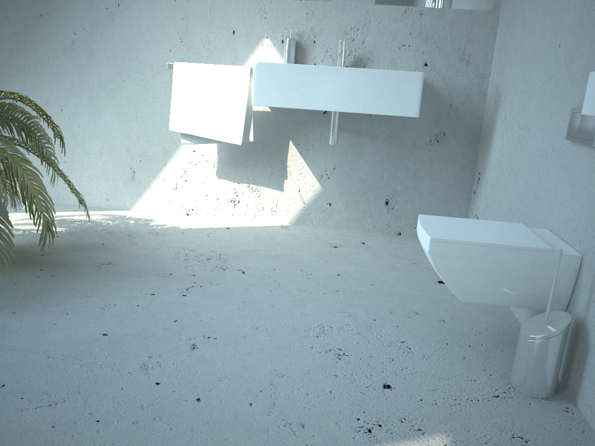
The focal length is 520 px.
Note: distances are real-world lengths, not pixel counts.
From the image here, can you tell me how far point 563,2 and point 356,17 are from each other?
1.14 meters

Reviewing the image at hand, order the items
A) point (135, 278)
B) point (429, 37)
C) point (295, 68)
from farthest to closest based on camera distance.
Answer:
point (429, 37), point (295, 68), point (135, 278)

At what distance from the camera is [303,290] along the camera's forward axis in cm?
210

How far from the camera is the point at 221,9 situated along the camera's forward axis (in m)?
2.76

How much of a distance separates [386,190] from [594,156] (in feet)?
4.89

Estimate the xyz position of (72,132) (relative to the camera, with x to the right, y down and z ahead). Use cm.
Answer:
(-132, -53, 303)

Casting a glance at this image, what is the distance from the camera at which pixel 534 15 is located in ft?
6.84

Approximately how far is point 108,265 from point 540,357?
5.56ft

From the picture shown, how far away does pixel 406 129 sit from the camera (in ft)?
9.24

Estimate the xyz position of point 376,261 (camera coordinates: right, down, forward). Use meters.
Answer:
(0.38, 0.19, 2.50)

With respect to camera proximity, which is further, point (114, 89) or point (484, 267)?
point (114, 89)

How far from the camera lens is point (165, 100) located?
2.92 meters

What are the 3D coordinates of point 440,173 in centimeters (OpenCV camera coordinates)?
(79, -28, 286)

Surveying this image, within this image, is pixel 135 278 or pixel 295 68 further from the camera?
pixel 295 68

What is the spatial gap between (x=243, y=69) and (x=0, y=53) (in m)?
1.48

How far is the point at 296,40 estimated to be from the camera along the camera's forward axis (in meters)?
2.76

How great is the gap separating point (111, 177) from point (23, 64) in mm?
799

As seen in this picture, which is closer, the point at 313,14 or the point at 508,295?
the point at 508,295

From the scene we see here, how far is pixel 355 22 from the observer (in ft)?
8.88

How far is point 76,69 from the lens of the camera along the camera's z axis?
9.63ft

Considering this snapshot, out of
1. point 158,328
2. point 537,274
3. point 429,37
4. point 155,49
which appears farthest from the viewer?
point 155,49

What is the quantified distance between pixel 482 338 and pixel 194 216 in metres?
1.85

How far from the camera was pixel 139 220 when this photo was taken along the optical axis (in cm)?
290
